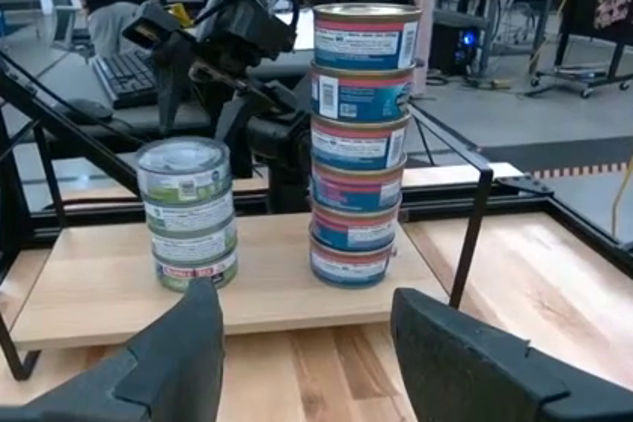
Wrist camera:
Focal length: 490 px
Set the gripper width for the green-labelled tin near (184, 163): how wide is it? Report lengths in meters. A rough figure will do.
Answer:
around 0.08 meters
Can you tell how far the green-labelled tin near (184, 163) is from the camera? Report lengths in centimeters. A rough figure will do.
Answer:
around 41 centimeters
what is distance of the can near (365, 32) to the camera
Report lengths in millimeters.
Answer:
around 352 millimeters
